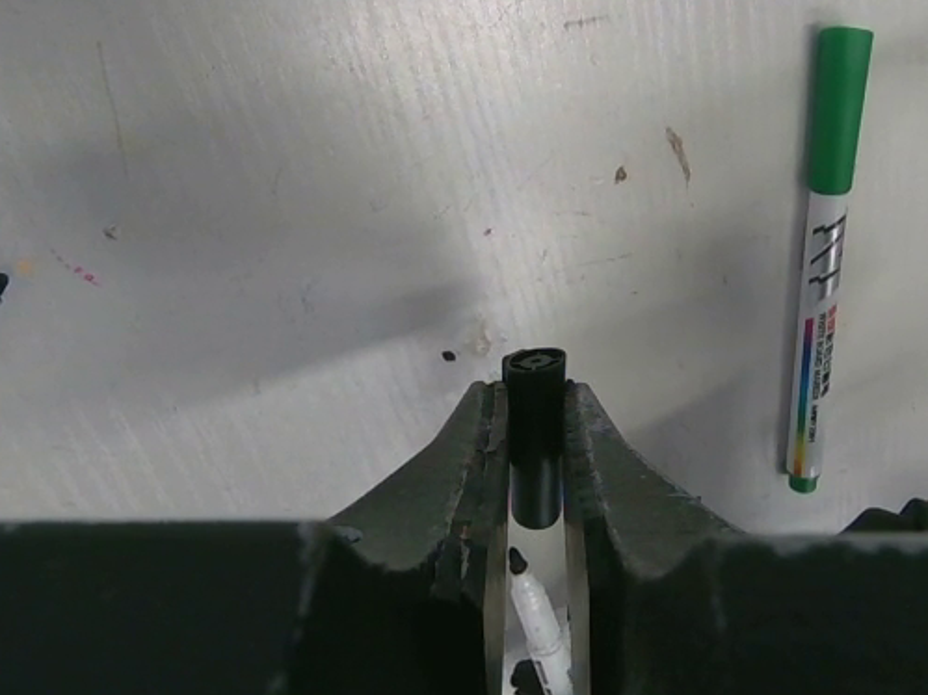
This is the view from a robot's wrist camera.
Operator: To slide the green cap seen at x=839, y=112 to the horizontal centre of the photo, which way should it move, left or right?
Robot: Left.
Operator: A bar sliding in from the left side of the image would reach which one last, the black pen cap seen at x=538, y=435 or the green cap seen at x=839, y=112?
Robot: The green cap.
